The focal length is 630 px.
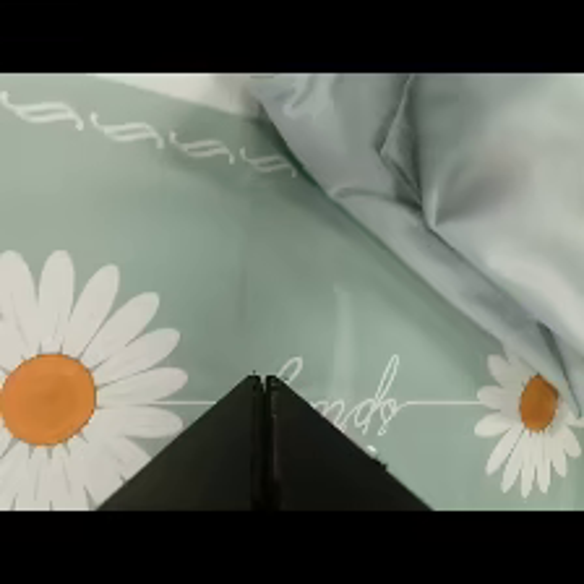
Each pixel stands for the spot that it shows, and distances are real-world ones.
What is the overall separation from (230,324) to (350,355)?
7.4 centimetres

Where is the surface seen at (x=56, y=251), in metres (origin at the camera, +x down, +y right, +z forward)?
(-0.021, -0.089, 0.257)

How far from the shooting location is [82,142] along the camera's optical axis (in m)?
0.260

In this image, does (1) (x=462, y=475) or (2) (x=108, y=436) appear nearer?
(2) (x=108, y=436)

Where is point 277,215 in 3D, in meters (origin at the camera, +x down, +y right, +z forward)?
(-0.043, 0.003, 0.308)

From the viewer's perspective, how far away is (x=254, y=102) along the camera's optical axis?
0.297 metres

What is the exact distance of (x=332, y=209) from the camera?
0.324m

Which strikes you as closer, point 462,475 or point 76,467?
point 76,467

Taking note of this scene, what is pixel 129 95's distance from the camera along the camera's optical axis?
0.268m

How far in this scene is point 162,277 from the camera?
0.920 feet

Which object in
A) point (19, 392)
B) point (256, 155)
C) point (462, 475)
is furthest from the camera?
point (462, 475)

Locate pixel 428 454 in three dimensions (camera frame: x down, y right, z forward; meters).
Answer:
(0.090, 0.092, 0.368)

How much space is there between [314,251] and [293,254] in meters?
0.013

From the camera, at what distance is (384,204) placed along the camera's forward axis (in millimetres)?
315

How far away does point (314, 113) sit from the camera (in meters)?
0.303

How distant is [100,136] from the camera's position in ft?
0.863

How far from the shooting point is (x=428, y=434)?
1.205 feet

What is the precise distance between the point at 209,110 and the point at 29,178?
0.283ft

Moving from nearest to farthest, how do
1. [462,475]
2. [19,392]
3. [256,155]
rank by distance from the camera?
1. [19,392]
2. [256,155]
3. [462,475]

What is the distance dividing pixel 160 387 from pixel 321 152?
13.7 cm

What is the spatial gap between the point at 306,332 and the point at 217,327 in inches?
1.97

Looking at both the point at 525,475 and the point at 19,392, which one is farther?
the point at 525,475

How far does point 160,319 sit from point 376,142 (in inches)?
5.44
